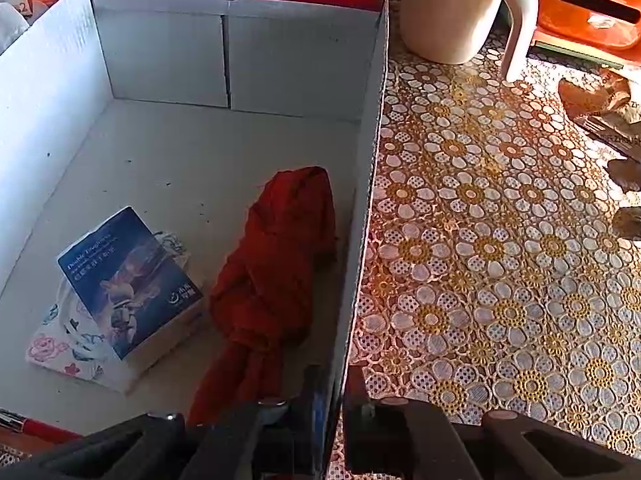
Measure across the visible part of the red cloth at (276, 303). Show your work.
Physical size ≈ 4.8 cm
Opposite edges: (215, 280), (312, 317)
Apparent size = √((312 - 215)² + (317 - 280)²) = 104 px
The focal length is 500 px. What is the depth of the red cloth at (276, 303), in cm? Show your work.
Distance from the camera = focal length · physical size / apparent size = 500 · 4.8 / 104 = 23.1 cm
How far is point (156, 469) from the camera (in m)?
0.065
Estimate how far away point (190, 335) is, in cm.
24.1
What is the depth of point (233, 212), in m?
0.293
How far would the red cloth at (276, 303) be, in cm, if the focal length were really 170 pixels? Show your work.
Distance from the camera = focal length · physical size / apparent size = 170 · 4.8 / 104 = 7.8 cm
